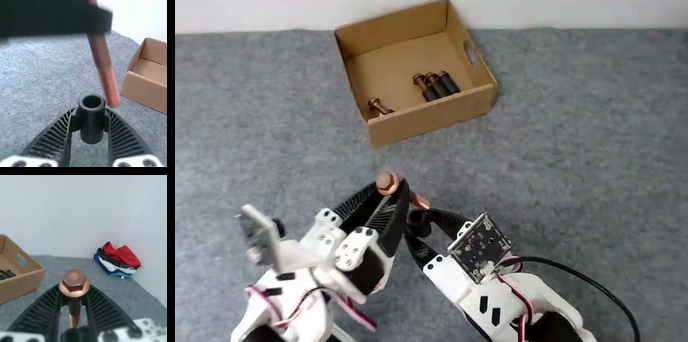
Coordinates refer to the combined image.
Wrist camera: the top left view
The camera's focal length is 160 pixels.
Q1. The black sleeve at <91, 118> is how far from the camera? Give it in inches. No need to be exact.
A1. 4

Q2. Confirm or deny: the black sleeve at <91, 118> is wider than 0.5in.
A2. yes

